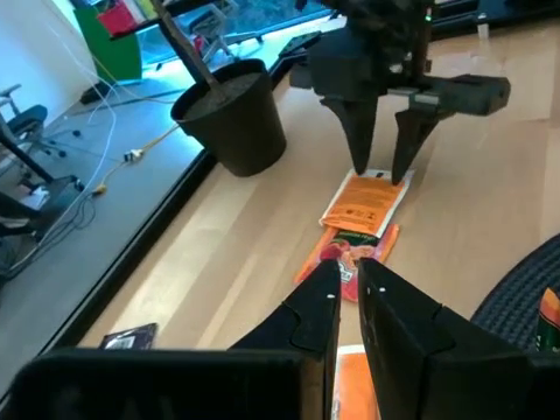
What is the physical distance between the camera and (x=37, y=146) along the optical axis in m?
3.37

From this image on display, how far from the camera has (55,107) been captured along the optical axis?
12.139ft

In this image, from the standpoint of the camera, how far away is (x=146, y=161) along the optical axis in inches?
109.24

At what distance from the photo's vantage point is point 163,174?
8.213 ft

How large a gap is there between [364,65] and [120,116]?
391.6 centimetres

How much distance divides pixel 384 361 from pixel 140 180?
2.69m

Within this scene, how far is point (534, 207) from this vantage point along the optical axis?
260 millimetres

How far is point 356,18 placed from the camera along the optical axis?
0.27 m

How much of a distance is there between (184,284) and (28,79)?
13.028ft

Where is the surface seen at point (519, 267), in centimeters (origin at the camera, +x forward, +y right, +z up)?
(23.4, 15.6, -3.8)

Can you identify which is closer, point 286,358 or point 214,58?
point 286,358

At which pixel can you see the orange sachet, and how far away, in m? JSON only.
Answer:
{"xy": [371, 188], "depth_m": 0.349}

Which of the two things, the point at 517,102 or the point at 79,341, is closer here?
the point at 517,102

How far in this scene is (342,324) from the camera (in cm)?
26.7

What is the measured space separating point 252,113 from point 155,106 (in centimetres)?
339.8

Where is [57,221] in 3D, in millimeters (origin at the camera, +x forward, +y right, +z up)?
(2630, -1487, -75)

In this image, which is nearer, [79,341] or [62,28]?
[79,341]

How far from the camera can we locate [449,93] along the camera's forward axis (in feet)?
0.84
